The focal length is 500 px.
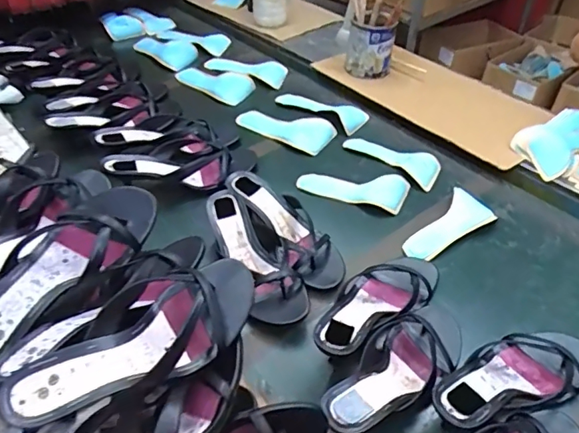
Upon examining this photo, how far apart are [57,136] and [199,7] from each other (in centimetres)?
86.8

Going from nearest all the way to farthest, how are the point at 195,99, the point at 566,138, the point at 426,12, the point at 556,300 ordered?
the point at 556,300
the point at 566,138
the point at 195,99
the point at 426,12

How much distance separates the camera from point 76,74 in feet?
3.76

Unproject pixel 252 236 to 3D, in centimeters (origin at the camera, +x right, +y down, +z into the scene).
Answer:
(-5.2, 2.9, 71.5)

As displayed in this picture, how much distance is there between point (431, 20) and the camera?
97.62 inches

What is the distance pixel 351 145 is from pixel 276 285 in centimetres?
40.1

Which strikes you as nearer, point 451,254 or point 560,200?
point 451,254

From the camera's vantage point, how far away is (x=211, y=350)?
467 mm

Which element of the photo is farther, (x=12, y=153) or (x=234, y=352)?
(x=12, y=153)

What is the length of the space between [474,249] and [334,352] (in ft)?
1.07

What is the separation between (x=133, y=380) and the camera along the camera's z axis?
16.32 inches

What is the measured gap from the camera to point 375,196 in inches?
32.40

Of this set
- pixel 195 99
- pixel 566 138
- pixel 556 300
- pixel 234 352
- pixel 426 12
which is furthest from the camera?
pixel 426 12

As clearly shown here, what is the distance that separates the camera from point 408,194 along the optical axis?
850mm

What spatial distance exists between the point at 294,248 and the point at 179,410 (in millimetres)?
315

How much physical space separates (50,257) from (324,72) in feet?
2.72

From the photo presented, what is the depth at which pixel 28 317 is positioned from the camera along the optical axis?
47.9 cm

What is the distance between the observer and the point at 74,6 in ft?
4.58

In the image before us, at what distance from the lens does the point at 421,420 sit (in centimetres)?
57.1

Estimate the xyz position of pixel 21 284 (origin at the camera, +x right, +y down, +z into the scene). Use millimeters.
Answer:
(-267, 68, 494)

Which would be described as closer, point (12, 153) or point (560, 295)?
point (560, 295)

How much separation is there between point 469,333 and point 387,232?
0.689 feet

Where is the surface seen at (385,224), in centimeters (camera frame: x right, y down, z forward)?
(15.6, 1.2, 80.9)
